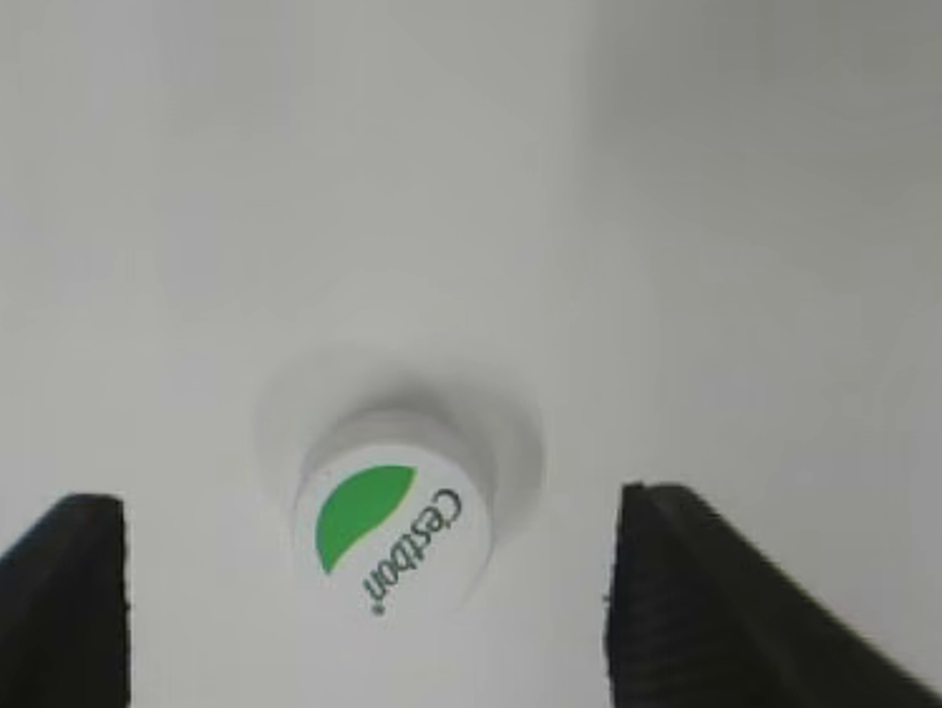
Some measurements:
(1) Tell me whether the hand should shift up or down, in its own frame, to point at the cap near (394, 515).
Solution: Down.
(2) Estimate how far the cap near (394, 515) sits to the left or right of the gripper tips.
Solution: 0.2 inches to the right.
